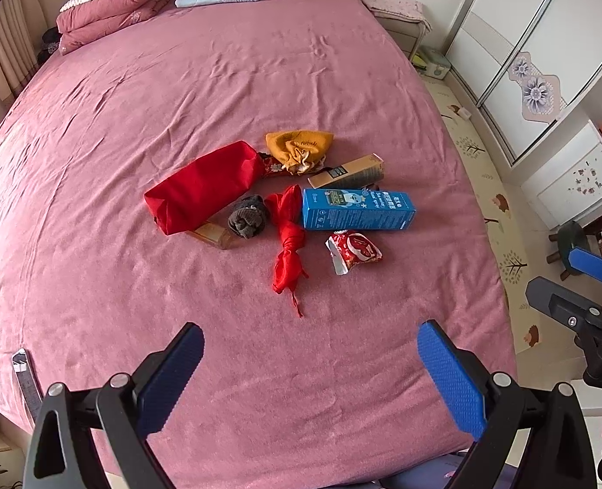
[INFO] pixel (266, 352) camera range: 347 millimeters
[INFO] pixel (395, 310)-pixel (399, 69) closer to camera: Pixel (395, 310)
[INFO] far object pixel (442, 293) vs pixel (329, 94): Pixel (329, 94)
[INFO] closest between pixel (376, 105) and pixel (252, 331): Pixel (252, 331)
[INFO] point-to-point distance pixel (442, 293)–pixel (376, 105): 455 millimeters
